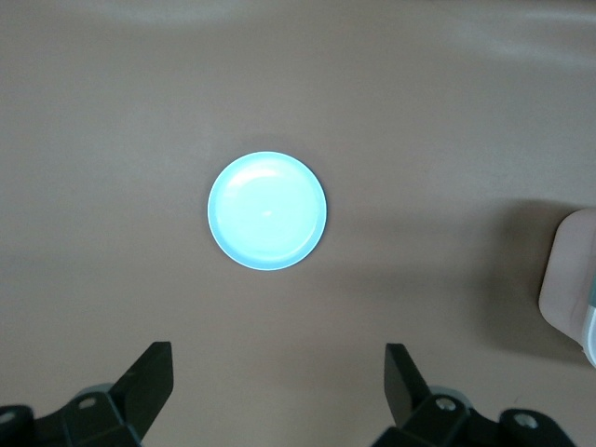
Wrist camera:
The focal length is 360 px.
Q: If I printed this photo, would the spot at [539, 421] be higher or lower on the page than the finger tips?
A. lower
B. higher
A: A. lower
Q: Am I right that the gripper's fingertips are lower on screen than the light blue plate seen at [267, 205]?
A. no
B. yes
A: B. yes
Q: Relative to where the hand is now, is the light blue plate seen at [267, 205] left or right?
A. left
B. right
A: A. left
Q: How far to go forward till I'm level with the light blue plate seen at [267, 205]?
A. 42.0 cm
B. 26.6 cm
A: A. 42.0 cm
